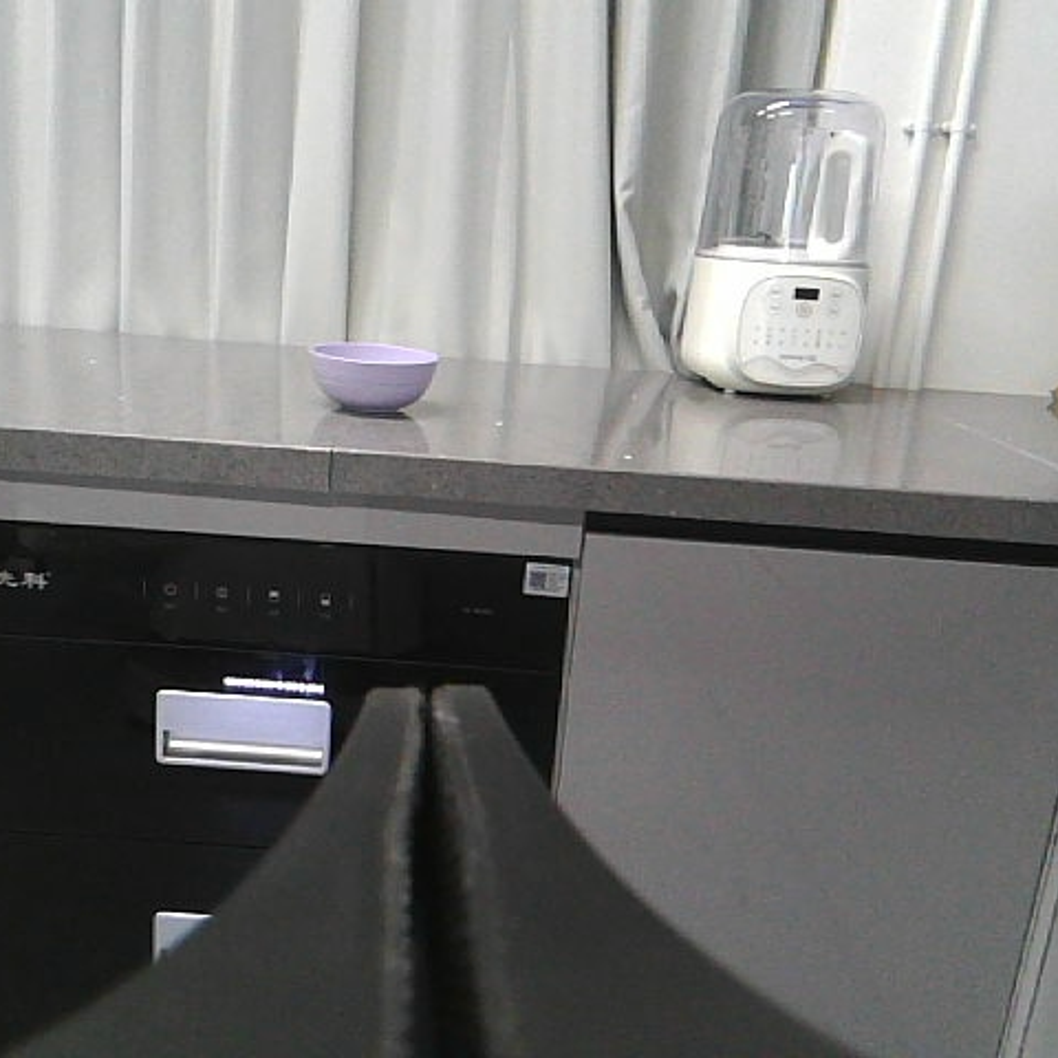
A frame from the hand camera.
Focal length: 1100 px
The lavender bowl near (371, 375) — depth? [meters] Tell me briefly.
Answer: The distance between the lens and the lavender bowl near (371, 375) is 1.075 m.
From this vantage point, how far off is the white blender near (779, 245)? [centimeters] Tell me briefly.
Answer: In this image, the depth of the white blender near (779, 245) is roughly 138.5 cm.
